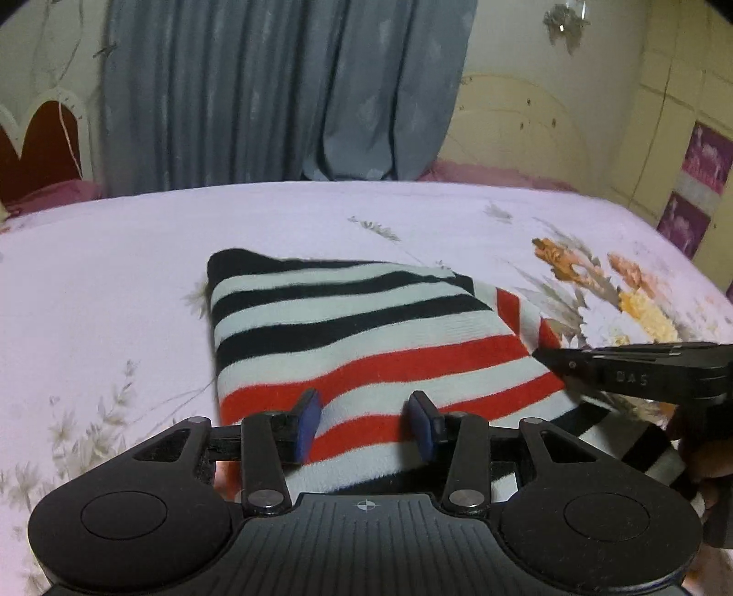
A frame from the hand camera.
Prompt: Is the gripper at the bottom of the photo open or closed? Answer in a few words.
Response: It is open

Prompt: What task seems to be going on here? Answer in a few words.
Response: Handling or folding a striped garment

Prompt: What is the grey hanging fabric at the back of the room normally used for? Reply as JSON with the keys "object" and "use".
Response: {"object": "curtain", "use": "covering a window or opening to block light and give privacy"}

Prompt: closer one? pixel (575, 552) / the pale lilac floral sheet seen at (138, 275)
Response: Pixel (575, 552).

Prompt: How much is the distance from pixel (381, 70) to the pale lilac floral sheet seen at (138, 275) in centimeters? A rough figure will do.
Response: Roughly 118 centimetres.

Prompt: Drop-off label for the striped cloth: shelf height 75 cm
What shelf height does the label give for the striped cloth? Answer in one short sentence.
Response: The label gives a shelf height of 75 cm.

